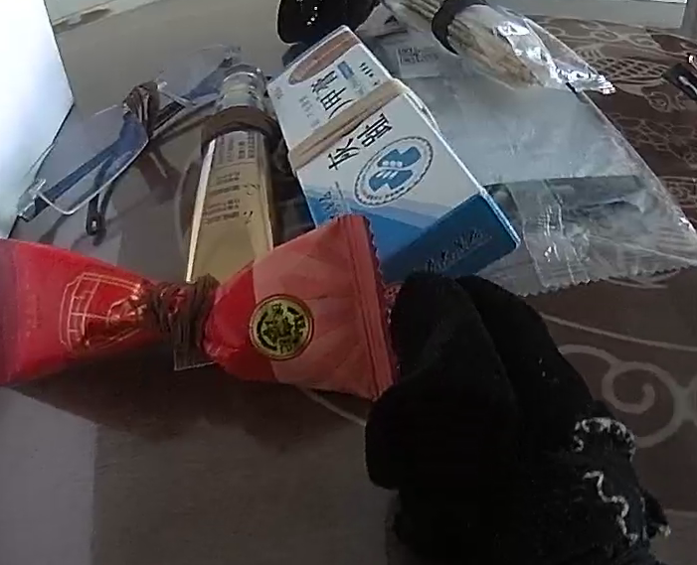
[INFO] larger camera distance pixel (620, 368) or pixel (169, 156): pixel (169, 156)
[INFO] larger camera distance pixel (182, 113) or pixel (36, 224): pixel (182, 113)
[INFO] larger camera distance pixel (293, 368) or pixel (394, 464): pixel (293, 368)
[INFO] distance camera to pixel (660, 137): 23.0cm
